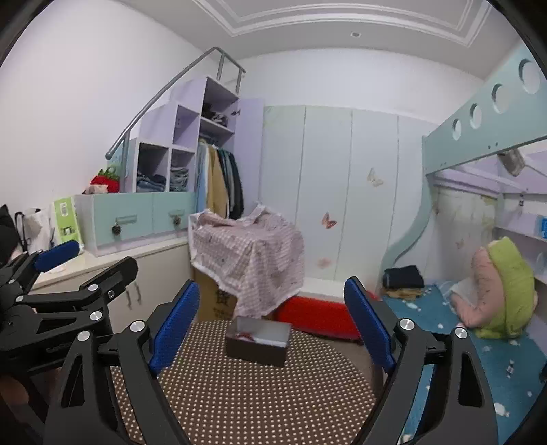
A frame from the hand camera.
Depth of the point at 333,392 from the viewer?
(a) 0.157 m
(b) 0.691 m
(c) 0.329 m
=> (c)
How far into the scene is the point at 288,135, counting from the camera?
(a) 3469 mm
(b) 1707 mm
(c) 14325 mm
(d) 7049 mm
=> (b)
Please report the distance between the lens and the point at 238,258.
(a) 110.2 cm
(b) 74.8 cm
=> (a)
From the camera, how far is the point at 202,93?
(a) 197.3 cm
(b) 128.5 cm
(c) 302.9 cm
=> (b)
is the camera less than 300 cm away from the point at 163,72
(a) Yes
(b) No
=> (a)
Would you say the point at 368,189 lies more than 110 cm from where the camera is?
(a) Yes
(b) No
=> (a)
